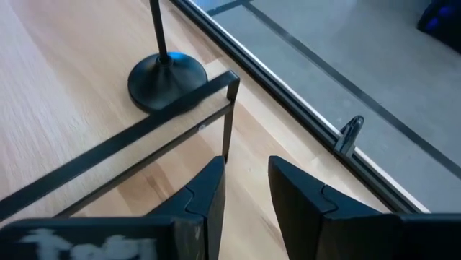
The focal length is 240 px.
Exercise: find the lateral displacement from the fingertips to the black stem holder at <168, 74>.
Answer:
left by 6 centimetres
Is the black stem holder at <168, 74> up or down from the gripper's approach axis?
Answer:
up
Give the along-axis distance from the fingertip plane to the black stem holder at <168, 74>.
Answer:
10 centimetres
